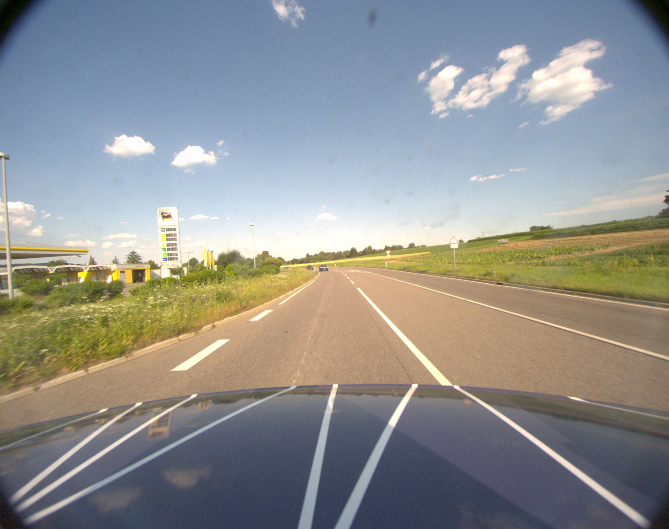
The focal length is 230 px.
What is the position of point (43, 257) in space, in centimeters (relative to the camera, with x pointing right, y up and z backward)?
(-3933, 135, -3160)

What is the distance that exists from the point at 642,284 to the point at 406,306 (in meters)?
8.82

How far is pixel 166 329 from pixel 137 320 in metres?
0.94

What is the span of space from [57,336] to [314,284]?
16.1m

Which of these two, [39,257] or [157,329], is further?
[39,257]

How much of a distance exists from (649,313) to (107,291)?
2474cm

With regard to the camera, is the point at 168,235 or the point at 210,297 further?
the point at 168,235

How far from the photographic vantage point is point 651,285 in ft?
26.0

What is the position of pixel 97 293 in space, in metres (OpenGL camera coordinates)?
(-14.43, -1.58, -14.25)

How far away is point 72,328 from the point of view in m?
4.41

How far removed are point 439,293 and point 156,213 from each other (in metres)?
21.6

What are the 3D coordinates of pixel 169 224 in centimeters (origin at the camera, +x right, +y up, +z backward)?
(-1336, 344, -1893)

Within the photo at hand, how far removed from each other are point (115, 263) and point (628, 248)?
291 ft

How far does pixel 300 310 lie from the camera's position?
858 cm

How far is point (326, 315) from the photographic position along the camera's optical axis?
761 centimetres

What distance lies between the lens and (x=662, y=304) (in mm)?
6212

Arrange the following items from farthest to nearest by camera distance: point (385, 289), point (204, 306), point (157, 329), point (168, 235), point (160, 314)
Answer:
1. point (168, 235)
2. point (385, 289)
3. point (204, 306)
4. point (160, 314)
5. point (157, 329)

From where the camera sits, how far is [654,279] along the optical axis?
900cm

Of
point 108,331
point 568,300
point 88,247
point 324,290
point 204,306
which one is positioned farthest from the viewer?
point 88,247

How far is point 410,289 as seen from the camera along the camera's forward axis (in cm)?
1279

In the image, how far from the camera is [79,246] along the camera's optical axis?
1174 inches

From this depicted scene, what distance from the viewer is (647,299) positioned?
21.6 ft

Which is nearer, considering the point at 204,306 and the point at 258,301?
the point at 204,306
